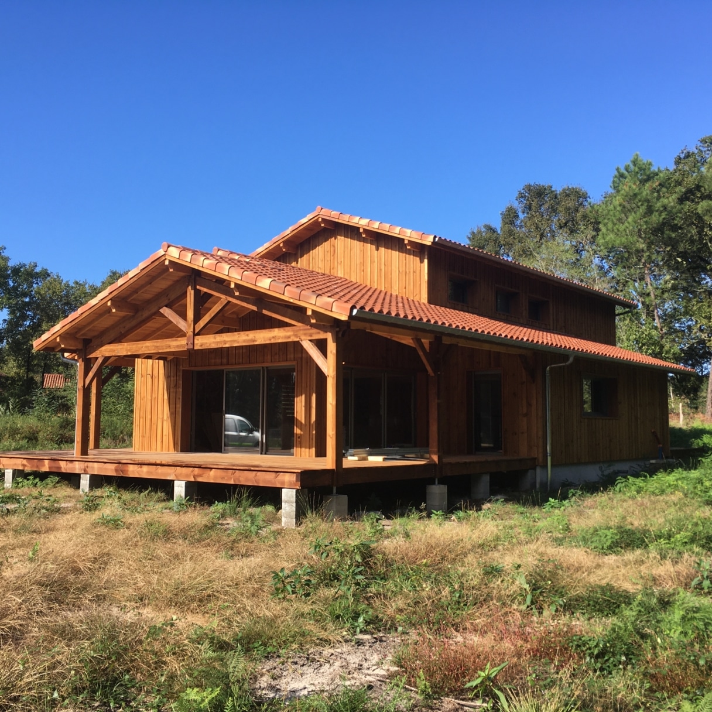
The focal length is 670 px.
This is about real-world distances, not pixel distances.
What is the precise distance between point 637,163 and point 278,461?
30464mm

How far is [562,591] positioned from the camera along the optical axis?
16.4 feet

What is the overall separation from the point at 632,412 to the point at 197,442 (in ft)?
32.9

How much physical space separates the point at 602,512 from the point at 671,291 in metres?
30.5

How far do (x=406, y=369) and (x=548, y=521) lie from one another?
6136 mm

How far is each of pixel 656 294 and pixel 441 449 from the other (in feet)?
97.1

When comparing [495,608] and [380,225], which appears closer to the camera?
[495,608]

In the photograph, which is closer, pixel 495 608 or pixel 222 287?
pixel 495 608

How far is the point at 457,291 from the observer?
556 inches

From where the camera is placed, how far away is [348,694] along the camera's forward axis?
10.9 feet

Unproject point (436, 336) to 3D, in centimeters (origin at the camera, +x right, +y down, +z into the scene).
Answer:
(122, -29, 1020)

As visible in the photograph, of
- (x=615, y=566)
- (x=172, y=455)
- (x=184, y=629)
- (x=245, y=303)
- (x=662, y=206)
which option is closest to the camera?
(x=184, y=629)

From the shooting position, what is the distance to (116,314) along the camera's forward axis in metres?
12.0

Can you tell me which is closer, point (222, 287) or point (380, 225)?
point (222, 287)

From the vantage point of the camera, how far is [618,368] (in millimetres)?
15305

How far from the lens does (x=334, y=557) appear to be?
568 centimetres

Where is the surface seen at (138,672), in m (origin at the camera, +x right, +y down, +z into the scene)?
(-1.21, 1.75, 3.72)

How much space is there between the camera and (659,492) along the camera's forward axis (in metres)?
10.9

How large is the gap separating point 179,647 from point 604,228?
35.6m

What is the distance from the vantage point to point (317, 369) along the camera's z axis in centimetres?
1232

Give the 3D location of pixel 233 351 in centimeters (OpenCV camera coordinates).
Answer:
(-248, -10, 1364)

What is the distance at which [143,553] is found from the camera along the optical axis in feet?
20.1

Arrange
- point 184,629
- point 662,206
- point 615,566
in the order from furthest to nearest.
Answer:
point 662,206 > point 615,566 > point 184,629
